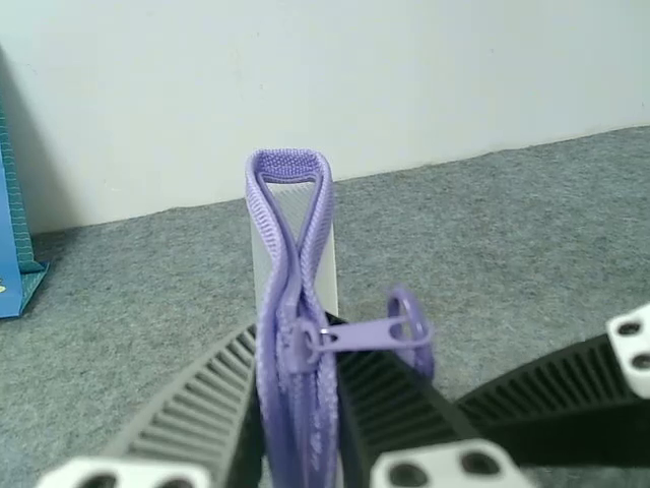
### Which is nearer to us in this shot, the slider at 303,345 or the surface at 39,357?
(A) the slider at 303,345
(B) the surface at 39,357
A

### Depth estimate for the surface at 255,359, please.
(A) 5 cm
(B) 1 cm
(C) 11 cm
(D) 2 cm
C

### Compare the depth of the surface at 347,270 and the surface at 560,473. Which is farther?
(A) the surface at 560,473
(B) the surface at 347,270
B

### If I'm looking through this camera, how far away is the surface at 632,92?
(A) 60 cm
(B) 94 cm
A

### How much further from the camera does the surface at 373,121 appear to be than the surface at 237,282?
(A) 11 cm
(B) 18 cm
(C) 29 cm
A

### What's the length of the vector from the surface at 255,359 to the slider at 303,345? A rough figure will do.
1 cm.

